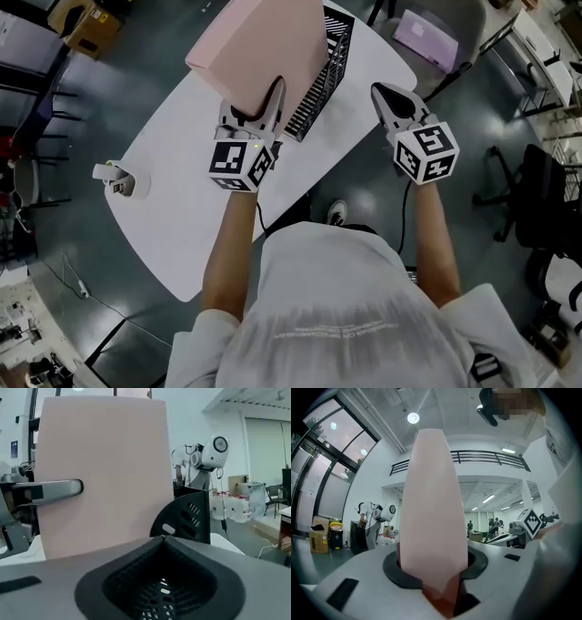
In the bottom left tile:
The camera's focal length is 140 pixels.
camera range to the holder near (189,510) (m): 0.22
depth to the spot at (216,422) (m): 2.64
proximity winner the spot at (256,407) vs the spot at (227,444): spot at (227,444)
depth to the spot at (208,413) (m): 2.59
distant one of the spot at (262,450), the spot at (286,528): spot at (262,450)
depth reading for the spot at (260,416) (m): 2.48
